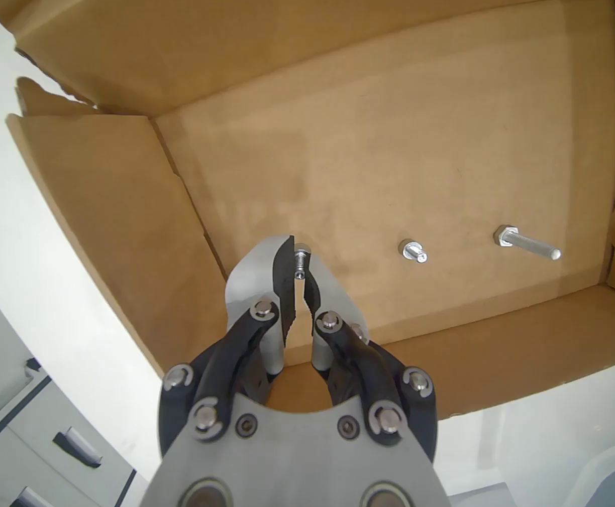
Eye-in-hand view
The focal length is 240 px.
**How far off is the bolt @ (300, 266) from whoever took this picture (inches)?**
5.3 in

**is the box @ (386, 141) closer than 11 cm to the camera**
No

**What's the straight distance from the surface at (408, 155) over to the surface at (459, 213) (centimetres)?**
5.3 cm

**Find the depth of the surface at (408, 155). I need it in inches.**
5.8 in

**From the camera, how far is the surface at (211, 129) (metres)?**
0.139 m

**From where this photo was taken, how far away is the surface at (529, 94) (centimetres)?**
13.6 cm

